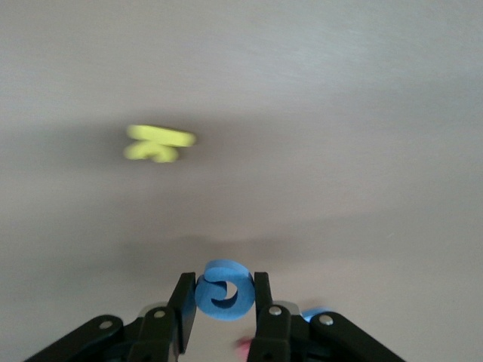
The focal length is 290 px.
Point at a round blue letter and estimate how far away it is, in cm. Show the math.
Location: (224, 290)
Edges: (212, 317), (239, 263)
Size in the image = √((239 - 212)² + (317 - 263)²) = 60 px
Physical size ≈ 3.5 cm
Distance from the camera = focal length × physical size / size in the image = 290 × 3.5 / 60 = 16.9 cm
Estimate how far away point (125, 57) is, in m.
0.176
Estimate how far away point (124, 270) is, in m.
0.215
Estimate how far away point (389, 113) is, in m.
0.189
